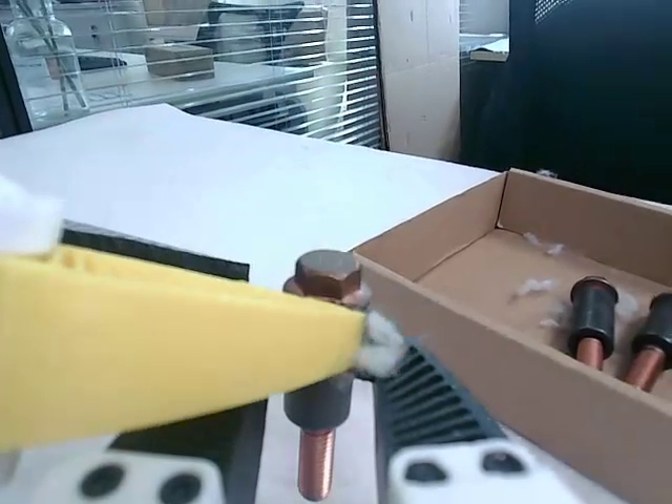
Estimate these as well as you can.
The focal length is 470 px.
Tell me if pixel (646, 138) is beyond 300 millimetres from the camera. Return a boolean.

true

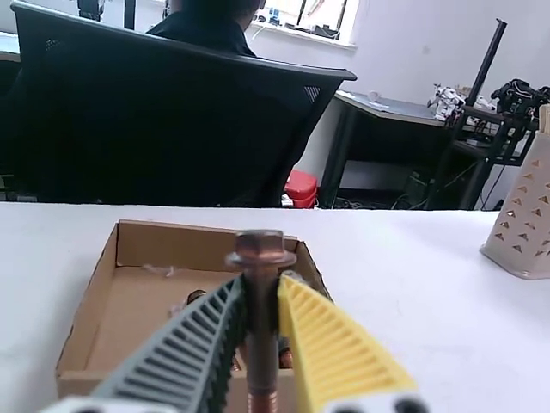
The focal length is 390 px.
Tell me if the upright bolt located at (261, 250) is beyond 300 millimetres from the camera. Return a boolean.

false

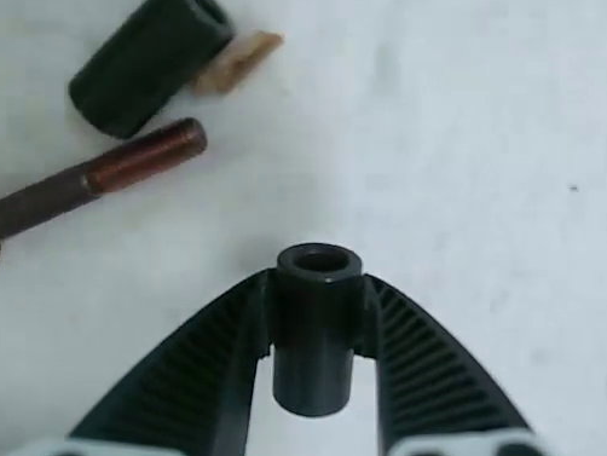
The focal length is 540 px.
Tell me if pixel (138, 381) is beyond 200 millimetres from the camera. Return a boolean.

false

